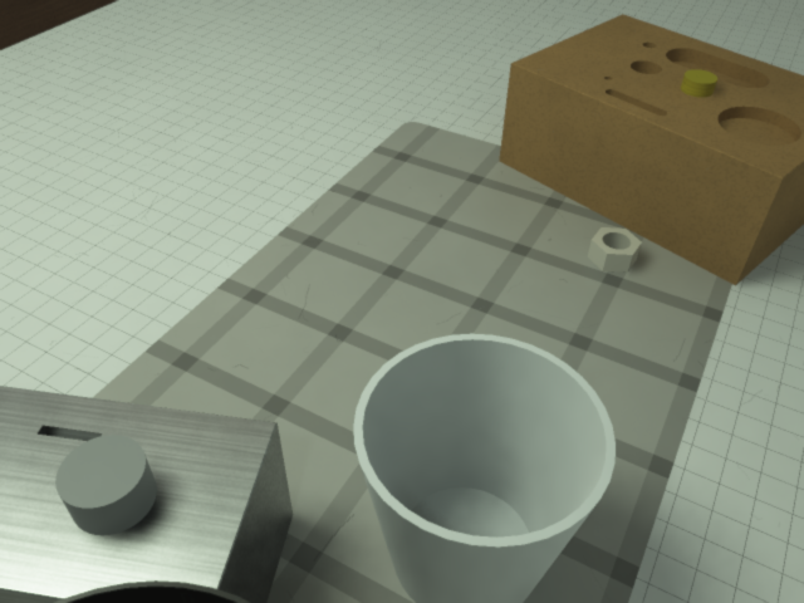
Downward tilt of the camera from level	43°
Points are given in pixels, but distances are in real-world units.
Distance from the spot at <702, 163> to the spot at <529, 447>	8.3 in
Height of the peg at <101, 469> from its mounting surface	0.6 in
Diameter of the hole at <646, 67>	0.8 in
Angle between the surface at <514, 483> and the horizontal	81°
